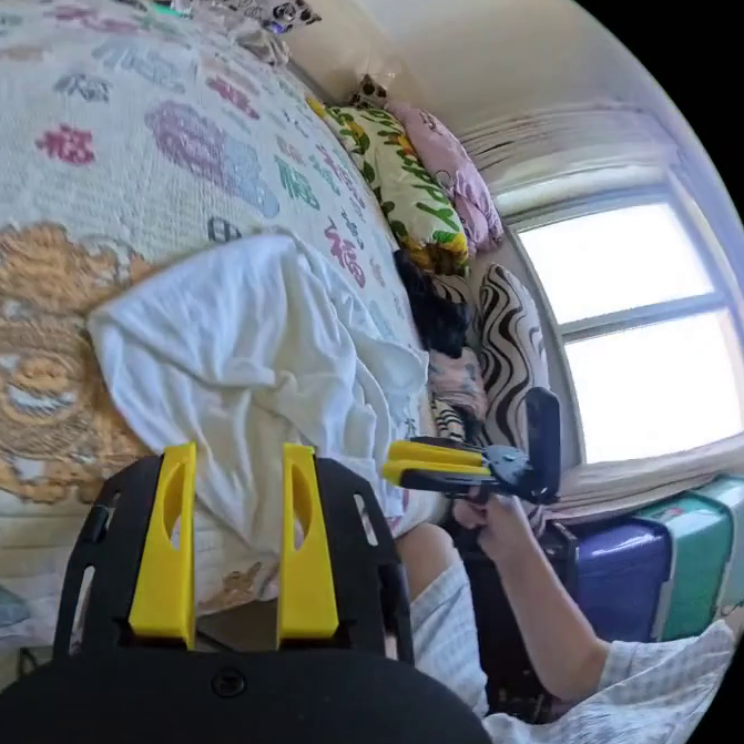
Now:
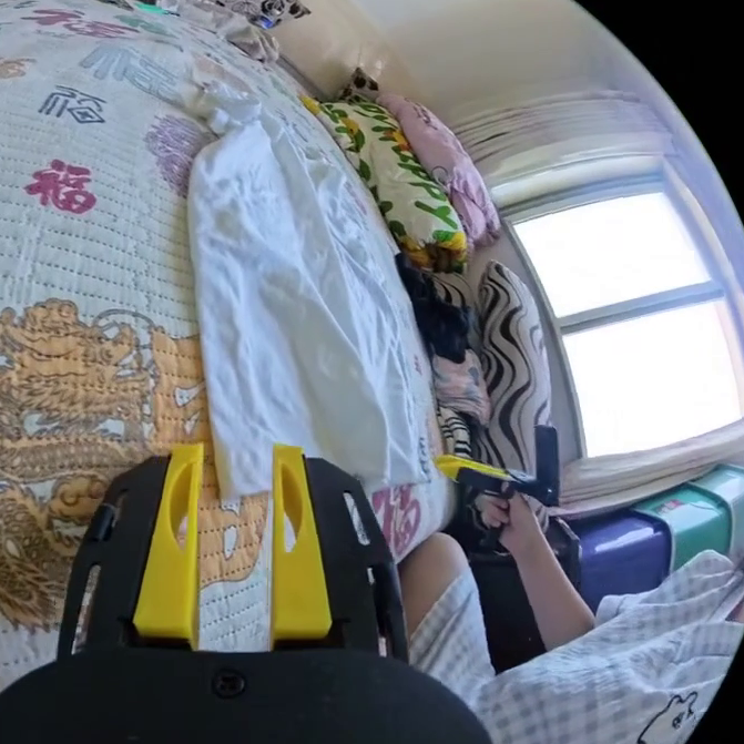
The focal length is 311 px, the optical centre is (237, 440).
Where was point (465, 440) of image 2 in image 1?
[459, 434]
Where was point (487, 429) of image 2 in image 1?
[483, 424]
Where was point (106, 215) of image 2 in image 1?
[102, 169]
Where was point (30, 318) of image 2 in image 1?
[25, 233]
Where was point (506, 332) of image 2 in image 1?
[504, 331]
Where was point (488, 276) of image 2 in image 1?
[489, 278]
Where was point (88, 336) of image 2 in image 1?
[72, 251]
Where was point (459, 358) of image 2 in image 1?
[456, 353]
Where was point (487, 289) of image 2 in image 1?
[487, 291]
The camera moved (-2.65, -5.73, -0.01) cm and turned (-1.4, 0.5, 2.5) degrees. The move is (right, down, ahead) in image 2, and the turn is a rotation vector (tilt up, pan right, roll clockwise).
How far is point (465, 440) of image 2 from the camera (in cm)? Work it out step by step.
Same point in image 1: (459, 434)
Lens distortion: too large to triangulate
Estimated depth ≈ 68.0 cm
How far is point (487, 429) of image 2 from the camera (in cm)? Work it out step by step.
Same point in image 1: (483, 424)
Lens distortion: too large to triangulate
Estimated depth ≈ 71.4 cm
